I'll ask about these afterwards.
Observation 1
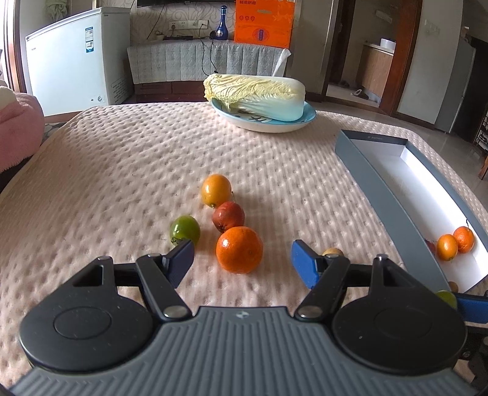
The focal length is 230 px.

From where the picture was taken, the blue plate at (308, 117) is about 40 cm away.
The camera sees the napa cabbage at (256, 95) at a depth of 38 cm.
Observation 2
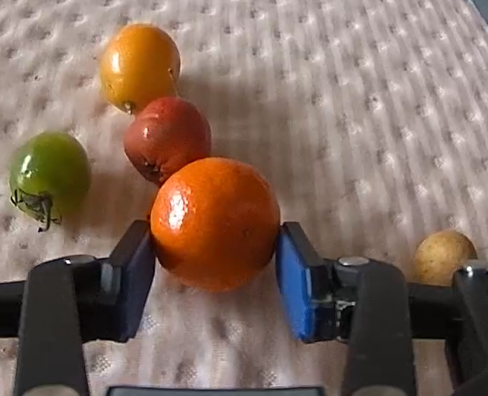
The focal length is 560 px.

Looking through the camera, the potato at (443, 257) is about 17 cm away.
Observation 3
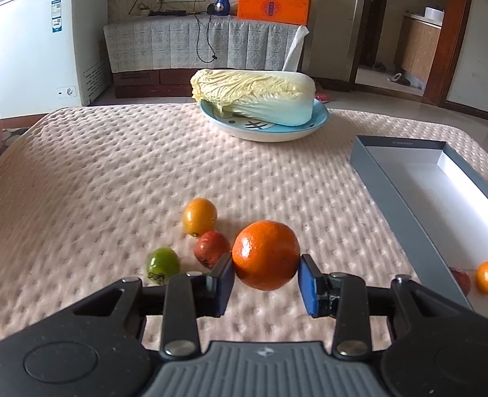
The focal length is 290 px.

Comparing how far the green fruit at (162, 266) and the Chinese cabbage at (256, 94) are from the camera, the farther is the Chinese cabbage.
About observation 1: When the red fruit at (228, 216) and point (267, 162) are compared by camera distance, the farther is point (267, 162).
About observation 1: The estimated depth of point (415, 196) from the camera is 29 cm.
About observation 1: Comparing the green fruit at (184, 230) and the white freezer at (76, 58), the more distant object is the white freezer.
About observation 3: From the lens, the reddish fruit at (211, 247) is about 23 cm away.
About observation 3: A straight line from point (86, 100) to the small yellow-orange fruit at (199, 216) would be 171 cm long.
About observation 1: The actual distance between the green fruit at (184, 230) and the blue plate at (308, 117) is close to 32 cm.
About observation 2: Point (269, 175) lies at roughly 21 cm from the camera.
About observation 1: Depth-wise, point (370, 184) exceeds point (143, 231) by 6 cm.
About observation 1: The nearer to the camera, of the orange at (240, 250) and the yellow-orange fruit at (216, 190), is the orange.
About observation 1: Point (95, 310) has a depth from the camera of 5 cm.
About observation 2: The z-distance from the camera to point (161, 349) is 16 cm.
